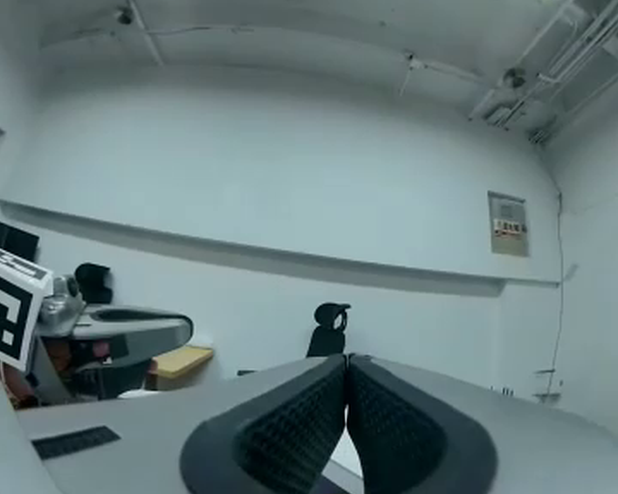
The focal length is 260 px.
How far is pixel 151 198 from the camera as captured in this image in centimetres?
181.8

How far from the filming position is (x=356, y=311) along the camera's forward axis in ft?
6.015

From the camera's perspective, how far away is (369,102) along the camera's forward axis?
2.008 m

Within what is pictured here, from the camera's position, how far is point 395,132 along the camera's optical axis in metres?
1.951

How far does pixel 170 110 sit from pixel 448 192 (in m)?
2.451

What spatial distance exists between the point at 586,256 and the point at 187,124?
3.608m

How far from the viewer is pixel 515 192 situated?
73.78 inches

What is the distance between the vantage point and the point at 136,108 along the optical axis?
1965 mm

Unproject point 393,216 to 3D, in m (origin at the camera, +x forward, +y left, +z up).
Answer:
(1.817, -0.622, 0.218)

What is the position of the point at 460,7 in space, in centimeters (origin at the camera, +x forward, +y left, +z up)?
(125.6, -107.8, 180.2)

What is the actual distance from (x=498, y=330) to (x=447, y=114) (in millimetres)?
2021

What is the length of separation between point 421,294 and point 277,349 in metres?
1.139

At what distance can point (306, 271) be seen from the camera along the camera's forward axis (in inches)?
74.08

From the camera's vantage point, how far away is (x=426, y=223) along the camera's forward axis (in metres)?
1.812

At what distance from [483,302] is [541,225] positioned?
975 mm

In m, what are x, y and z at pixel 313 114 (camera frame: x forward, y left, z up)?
(1.968, -0.013, 1.090)

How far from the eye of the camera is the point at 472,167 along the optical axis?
6.263 feet

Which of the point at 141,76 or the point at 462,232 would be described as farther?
the point at 141,76

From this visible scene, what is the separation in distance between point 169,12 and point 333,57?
5.014 feet

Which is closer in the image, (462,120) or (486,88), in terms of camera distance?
(486,88)
